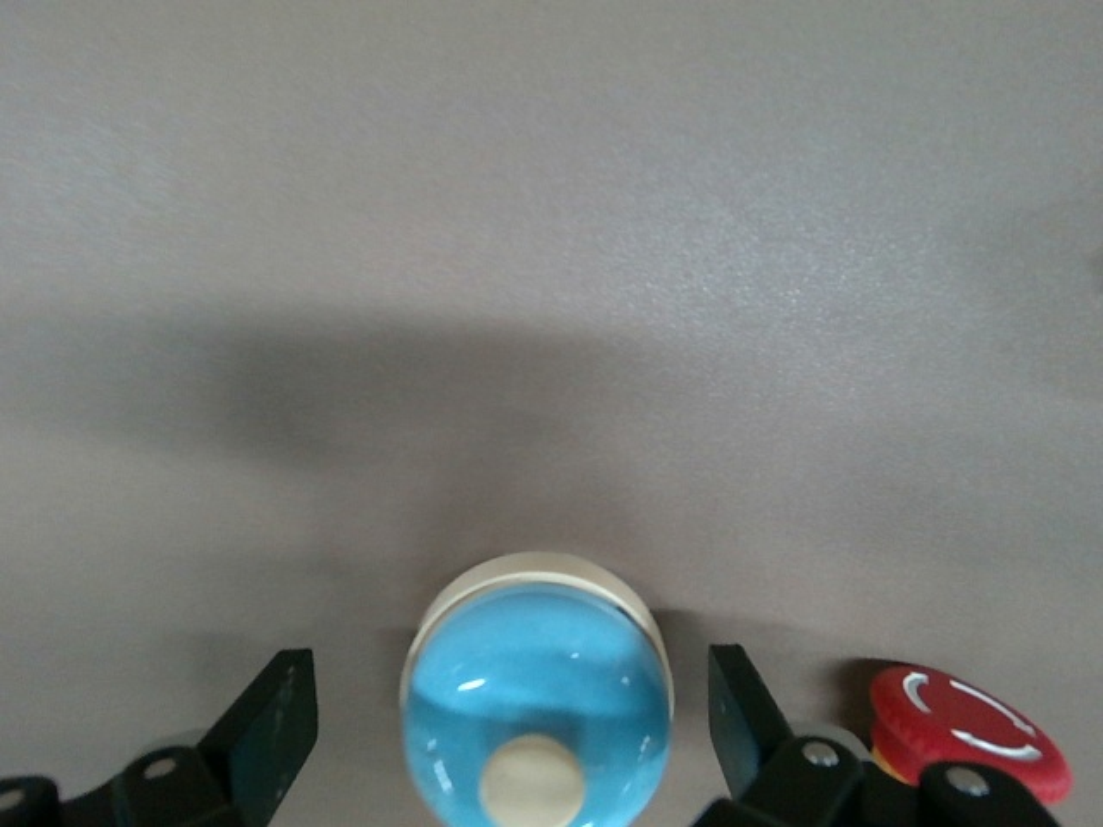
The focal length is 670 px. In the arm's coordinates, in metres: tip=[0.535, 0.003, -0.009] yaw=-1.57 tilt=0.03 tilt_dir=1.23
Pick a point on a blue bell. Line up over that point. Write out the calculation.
Blue bell: at (535, 710)
Spot straight below the gripper: (511, 658)
Error right in the picture: about 0.008 m
Error up in the picture: about 0.008 m (as if seen from straight overhead; perspective puts the point's pixel below the landing spot)
Picture right, in the arm's axes = (cos(yaw), sin(yaw)) = (cos(-1.57), sin(-1.57)) = (0.001, -1.000)
Picture up, in the arm's axes = (-sin(yaw), cos(yaw)) = (1.000, 0.001)
Move = error right * picture right + error up * picture up = 0.008 * (0.001, -1.000) + 0.008 * (1.000, 0.001) = (0.008, -0.008) m
Goal = tip + move = (0.535, 0.003) + (0.008, -0.008) = (0.543, -0.005) m
Length of the move = sqrt(0.008^2 + (-0.008)^2) = 0.011 m
Lined up before moving (within 0.02 m)? 0.011 < 0.02, so yes
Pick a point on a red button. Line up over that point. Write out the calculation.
Red button: at (957, 738)
Spot straight below the gripper: (511, 658)
Error right in the picture: about 0.093 m
Error up in the picture: about -0.003 m
Picture right, in the arm's axes = (cos(yaw), sin(yaw)) = (cos(-1.57), sin(-1.57)) = (0.001, -1.000)
Picture up, in the arm's axes = (-sin(yaw), cos(yaw)) = (1.000, 0.001)
Move = error right * picture right + error up * picture up = 0.093 * (0.001, -1.000) + (-0.003) * (1.000, 0.001) = (-0.003, -0.093) m
Goal = tip + move = (0.535, 0.003) + (-0.003, -0.093) = (0.532, -0.090) m
Length of the move = sqrt((-0.003)^2 + (-0.093)^2) = 0.093 m
Lined up before moving (within 0.02 m)? 0.093 >= 0.02, so no
